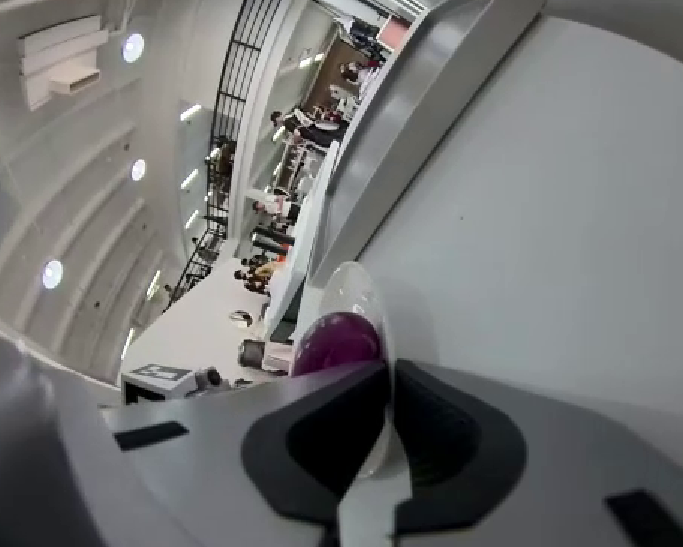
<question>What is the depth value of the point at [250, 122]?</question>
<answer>About 4140 mm</answer>
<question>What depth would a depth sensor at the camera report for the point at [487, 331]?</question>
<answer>About 78 mm</answer>
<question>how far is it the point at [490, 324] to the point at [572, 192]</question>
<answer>About 60 mm</answer>
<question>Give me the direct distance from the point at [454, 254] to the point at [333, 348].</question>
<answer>About 81 mm</answer>
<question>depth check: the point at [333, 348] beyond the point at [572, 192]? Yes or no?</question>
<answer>Yes</answer>
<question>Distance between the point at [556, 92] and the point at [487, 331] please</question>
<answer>About 115 mm</answer>
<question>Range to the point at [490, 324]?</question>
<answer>About 78 mm</answer>
